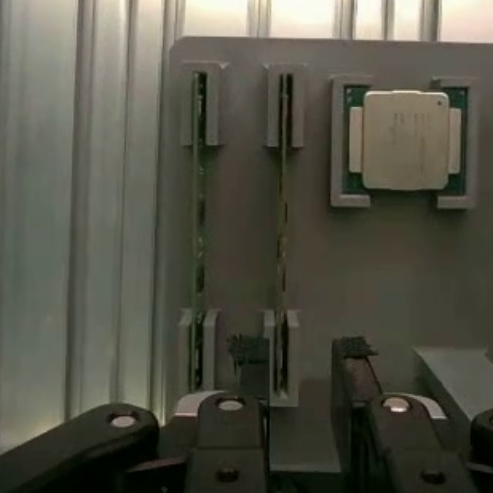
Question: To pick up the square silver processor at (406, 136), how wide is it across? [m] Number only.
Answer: 0.038

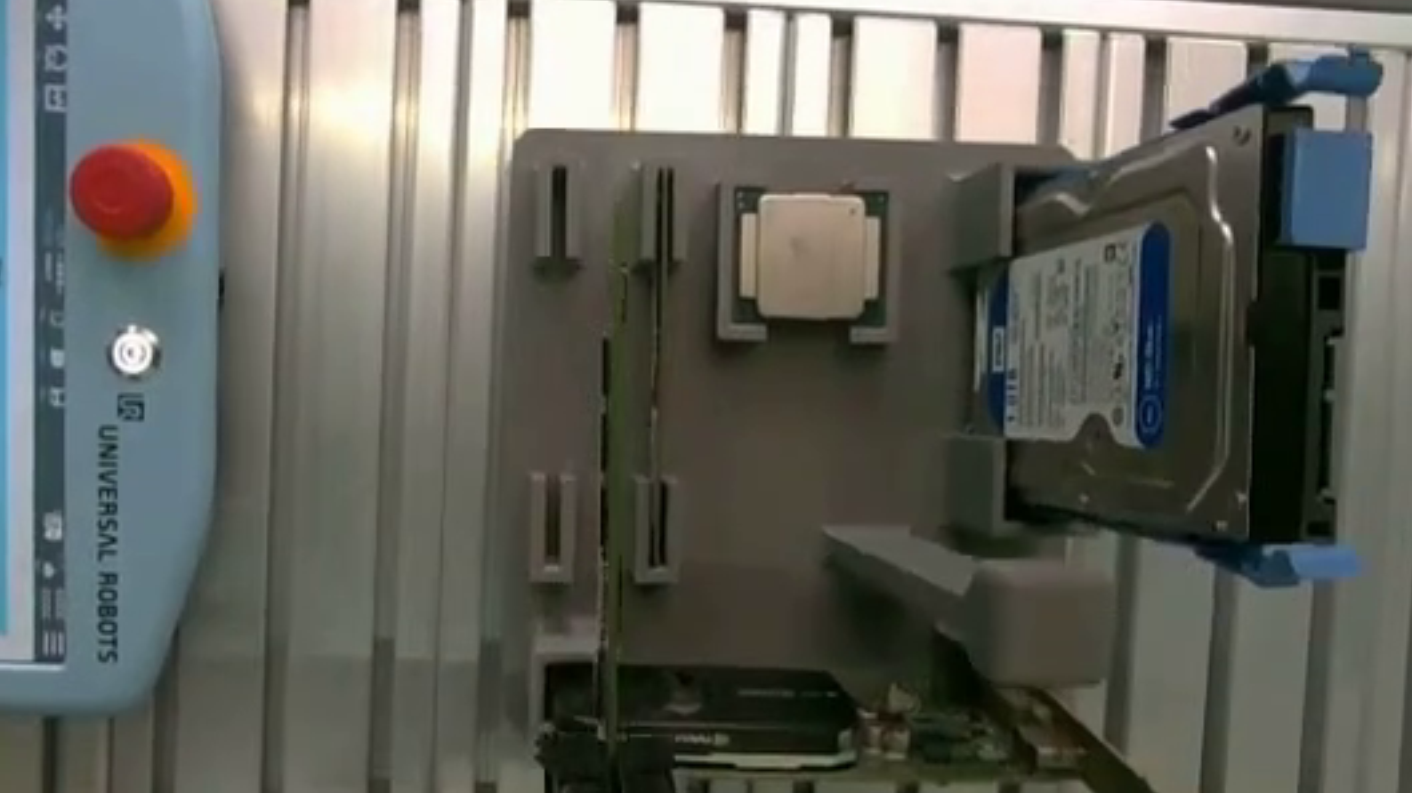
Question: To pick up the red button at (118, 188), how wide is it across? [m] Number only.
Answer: 0.030

